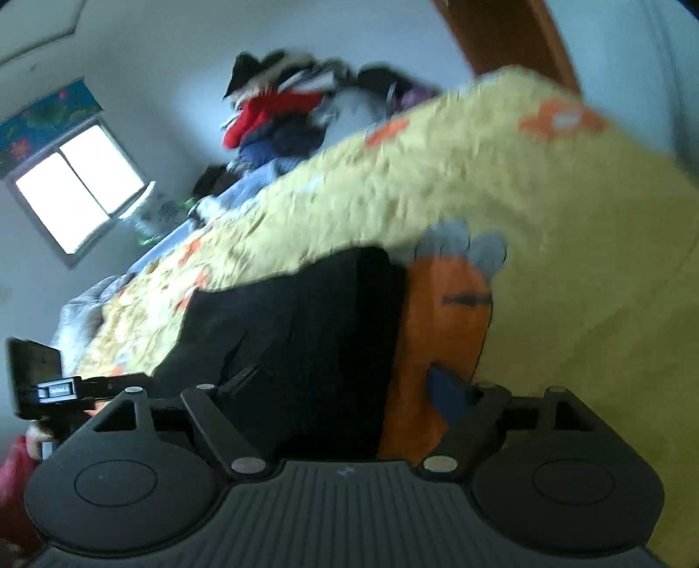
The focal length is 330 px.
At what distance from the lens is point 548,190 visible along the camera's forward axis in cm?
18.8

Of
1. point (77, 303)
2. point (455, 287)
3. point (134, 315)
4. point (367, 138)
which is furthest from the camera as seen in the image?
point (77, 303)

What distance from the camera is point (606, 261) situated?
0.416 ft

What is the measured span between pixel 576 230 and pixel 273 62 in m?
2.42

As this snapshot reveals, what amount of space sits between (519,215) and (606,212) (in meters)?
0.06

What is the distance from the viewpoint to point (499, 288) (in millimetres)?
161

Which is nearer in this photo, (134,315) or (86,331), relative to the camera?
(134,315)

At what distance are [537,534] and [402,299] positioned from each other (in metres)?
0.17

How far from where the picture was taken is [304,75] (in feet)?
5.68

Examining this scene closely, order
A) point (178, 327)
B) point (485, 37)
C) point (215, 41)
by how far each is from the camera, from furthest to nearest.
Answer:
point (215, 41) → point (485, 37) → point (178, 327)

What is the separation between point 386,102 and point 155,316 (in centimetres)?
185.3

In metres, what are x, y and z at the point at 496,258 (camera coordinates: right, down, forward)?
(0.087, -0.021, 0.177)

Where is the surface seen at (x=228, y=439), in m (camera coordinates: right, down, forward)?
(-0.027, 0.033, 0.065)

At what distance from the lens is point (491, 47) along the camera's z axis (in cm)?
155.1

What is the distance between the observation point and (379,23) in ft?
5.46

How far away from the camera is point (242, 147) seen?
1.89 m

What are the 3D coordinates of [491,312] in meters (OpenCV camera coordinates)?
(0.072, 0.009, 0.154)

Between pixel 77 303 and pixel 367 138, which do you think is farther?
pixel 77 303

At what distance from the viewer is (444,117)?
40.6 cm

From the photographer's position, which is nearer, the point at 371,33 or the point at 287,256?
the point at 287,256

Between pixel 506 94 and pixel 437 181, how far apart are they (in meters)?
0.23

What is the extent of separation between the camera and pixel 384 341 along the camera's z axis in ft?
0.57

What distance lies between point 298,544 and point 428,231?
22.6 cm
